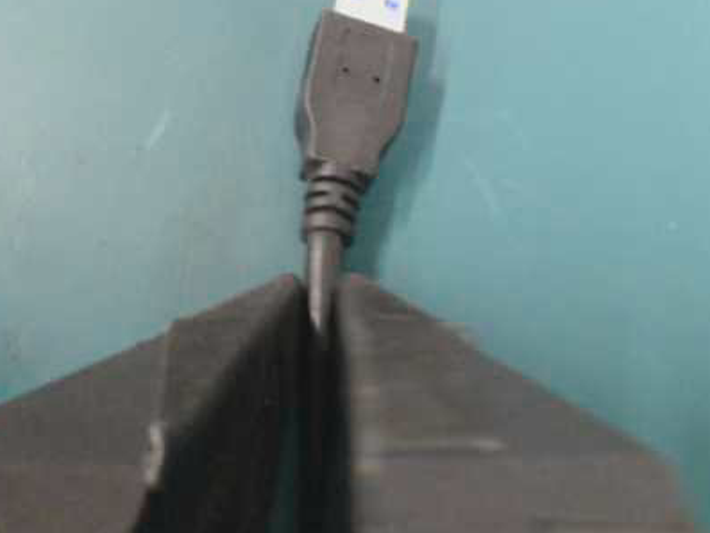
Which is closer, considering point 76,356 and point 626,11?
point 76,356

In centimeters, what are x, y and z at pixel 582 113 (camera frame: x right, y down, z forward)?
(3.2, -2.2, 16.5)

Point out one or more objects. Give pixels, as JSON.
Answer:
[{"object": "wire", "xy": [322, 256]}]

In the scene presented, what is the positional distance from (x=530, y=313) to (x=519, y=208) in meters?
0.015

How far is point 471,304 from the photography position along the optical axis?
162mm

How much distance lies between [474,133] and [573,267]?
0.024 meters

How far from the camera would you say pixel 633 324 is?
0.153 m

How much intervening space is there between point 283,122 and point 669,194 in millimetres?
54

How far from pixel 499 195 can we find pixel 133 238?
0.163 feet

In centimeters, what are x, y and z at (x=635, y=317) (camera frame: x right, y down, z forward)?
(3.7, 0.7, 15.3)

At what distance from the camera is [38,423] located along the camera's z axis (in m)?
0.088

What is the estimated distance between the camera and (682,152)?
16.3 cm

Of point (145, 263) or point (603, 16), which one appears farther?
point (603, 16)

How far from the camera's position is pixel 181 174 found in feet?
0.500

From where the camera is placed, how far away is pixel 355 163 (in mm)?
163

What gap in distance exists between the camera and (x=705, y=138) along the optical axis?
0.164 meters

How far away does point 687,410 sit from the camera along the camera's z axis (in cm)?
14.8
